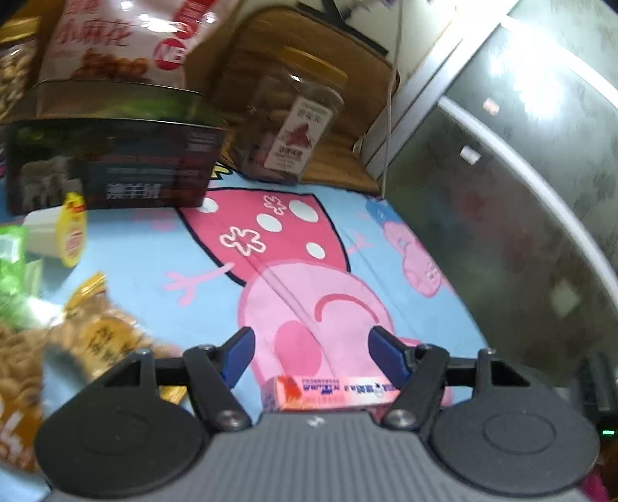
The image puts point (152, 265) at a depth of 19.0 centimeters.
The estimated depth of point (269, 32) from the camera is 30.9 centimeters.
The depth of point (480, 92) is 43.1 centimeters.
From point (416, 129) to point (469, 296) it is 37.1 centimeters.
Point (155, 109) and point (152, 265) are 19.9 centimeters apart.
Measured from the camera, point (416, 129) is 55.0 centimeters away.
